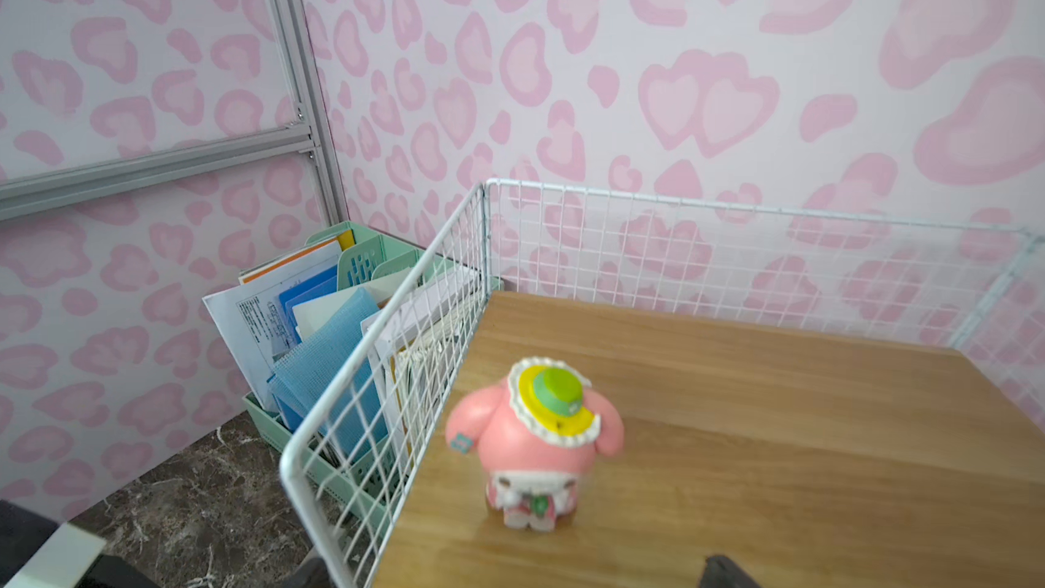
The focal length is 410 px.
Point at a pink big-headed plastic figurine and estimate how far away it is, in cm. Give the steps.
Pixel: (537, 422)
Opposite edges: (487, 480), (596, 392)
Span in pixels = sqrt((596 - 487)^2 + (480 - 392)^2) = 140 px
Physical span ≈ 4.5 cm
Distance = focal length * physical span / span in pixels = 410 * 4.5 / 140 = 13.2 cm
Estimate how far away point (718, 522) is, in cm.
15.9
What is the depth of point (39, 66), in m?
0.453
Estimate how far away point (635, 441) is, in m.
0.188
